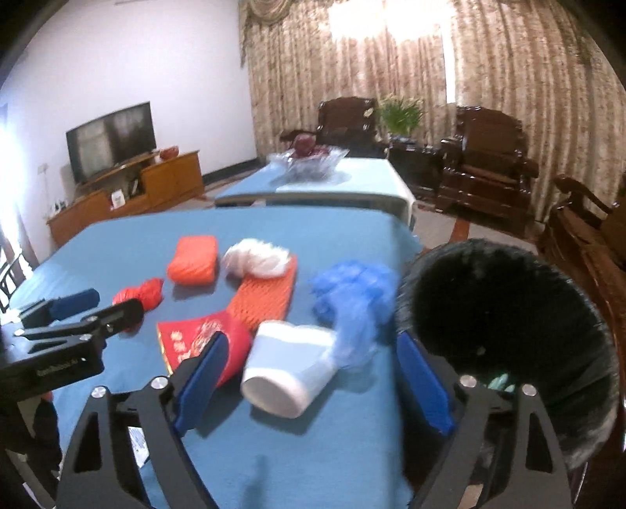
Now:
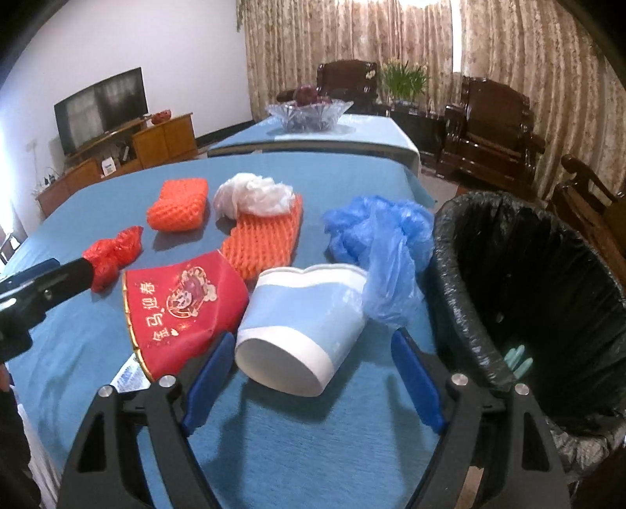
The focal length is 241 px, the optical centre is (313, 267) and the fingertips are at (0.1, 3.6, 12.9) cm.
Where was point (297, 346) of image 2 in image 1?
[286, 382]
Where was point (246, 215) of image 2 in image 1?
[250, 275]
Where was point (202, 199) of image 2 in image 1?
[213, 258]
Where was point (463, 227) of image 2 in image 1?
[434, 278]
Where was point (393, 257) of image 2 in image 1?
[356, 319]
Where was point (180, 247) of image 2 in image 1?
[196, 298]
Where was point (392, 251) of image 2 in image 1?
[354, 317]
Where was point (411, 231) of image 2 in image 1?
[374, 296]
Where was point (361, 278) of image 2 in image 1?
[330, 337]
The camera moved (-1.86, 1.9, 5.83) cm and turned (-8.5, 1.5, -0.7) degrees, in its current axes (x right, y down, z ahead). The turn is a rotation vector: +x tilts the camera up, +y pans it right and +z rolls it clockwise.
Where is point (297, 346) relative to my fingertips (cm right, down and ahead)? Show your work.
Match in image 1: (286, 382)
Lens distortion: too large to triangulate
Depth ~ 10.0 cm
Right of the camera = (x - centre x) * depth / focal length = (297 - 313) * 10.0 / 241 = -0.7 cm
Down from the camera = (y - centre y) * depth / focal length = (346 - 267) * 10.0 / 241 = 3.3 cm
Offset = (right, down, depth) - fingertips = (-0.7, 3.3, 10.0) - (0.1, 3.6, 12.9) = (-0.8, -0.3, -2.9) cm
Between the fingers? maybe
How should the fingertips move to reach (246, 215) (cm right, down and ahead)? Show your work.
Match in image 1: (250, 275)
Lens distortion: too large to triangulate
Depth ~ 24.5 cm
Right of the camera ~ -7.1 cm
Down from the camera ~ -5.6 cm
Offset = (right, down, depth) - fingertips = (-7.1, -5.6, 24.5) - (0.1, 3.6, 12.9) = (-7.2, -9.2, 11.6) cm
Between the fingers? no
